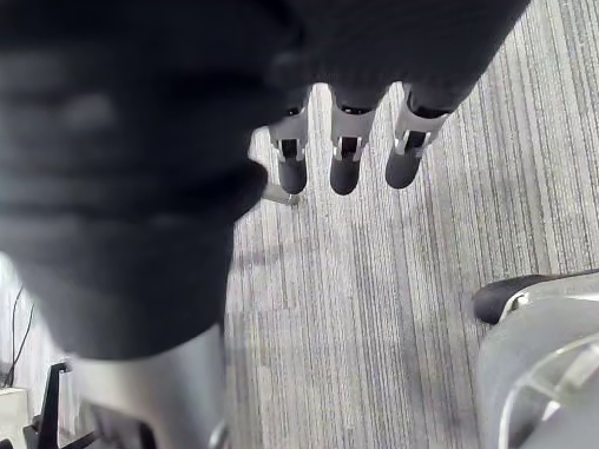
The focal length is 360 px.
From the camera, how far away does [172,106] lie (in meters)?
0.051

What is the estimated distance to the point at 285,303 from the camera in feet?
2.412

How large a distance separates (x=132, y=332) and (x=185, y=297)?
0.038ft

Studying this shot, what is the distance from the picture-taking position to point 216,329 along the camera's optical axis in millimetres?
76

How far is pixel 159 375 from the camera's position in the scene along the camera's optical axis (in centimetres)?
6.9

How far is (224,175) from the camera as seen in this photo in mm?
62

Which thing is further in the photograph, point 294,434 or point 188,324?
point 294,434

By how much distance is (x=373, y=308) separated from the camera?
0.638 m

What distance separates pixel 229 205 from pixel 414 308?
0.596 metres

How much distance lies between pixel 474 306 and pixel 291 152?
1.659 ft

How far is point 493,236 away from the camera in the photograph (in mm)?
553

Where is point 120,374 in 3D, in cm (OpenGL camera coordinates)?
(-3.5, -2.9, -6.7)

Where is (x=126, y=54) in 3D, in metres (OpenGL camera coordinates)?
(-0.022, 0.021, -0.046)

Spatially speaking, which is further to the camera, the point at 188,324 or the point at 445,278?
the point at 445,278

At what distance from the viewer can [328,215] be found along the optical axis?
705 millimetres

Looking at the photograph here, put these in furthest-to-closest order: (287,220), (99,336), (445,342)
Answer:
1. (287,220)
2. (445,342)
3. (99,336)

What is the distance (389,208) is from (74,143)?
62.4cm

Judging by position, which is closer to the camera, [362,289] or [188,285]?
[188,285]

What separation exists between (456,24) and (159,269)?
0.068 meters

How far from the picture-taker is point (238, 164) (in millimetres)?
64

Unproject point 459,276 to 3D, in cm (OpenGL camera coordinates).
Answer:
(25.7, -8.4, -57.2)

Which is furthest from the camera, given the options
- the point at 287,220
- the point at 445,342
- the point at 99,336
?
the point at 287,220
